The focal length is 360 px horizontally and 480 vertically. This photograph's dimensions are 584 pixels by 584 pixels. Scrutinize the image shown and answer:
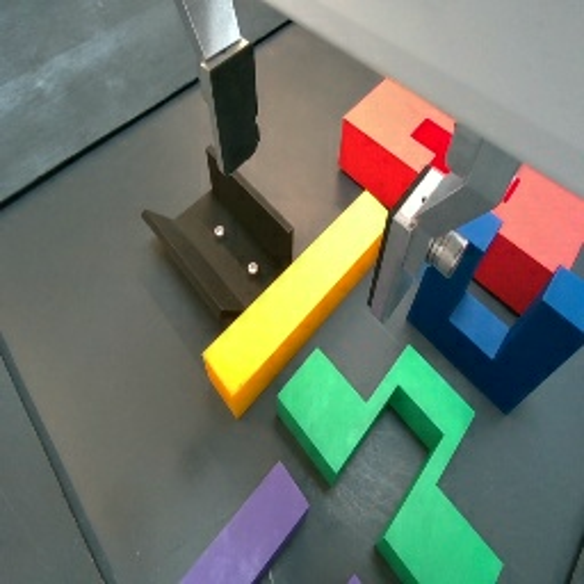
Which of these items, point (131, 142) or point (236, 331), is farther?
point (131, 142)

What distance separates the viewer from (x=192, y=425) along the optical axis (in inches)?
11.31

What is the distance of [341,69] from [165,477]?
45.7 cm

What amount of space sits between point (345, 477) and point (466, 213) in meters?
0.212

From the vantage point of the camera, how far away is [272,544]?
0.225 metres

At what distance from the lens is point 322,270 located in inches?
12.17

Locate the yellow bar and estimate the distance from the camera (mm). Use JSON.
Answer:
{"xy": [299, 304], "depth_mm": 294}

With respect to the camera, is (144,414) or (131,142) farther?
(131,142)

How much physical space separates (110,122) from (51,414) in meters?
0.273

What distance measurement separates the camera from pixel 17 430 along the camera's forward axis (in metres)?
0.269

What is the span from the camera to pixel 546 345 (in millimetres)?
237

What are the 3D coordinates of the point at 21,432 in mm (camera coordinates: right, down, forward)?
(-202, 81, 269)

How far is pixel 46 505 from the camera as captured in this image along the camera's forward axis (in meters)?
0.245

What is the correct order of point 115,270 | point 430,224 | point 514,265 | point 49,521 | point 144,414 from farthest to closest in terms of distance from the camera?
1. point 115,270
2. point 514,265
3. point 144,414
4. point 49,521
5. point 430,224

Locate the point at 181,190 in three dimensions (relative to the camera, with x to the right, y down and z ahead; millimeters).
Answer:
(-118, -86, 403)

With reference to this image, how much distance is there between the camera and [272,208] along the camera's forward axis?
12.77 inches

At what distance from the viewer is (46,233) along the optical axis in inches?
14.70

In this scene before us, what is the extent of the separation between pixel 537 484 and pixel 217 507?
24.3cm
